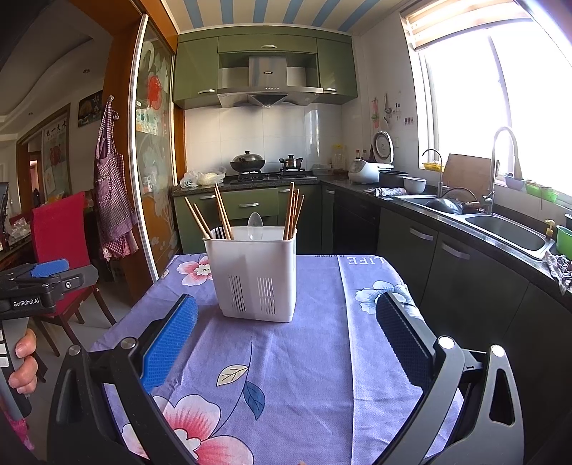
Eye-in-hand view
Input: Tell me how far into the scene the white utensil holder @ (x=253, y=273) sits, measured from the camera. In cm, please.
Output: About 33.0cm from the camera.
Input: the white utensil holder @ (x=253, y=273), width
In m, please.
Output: It's about 0.136m across.
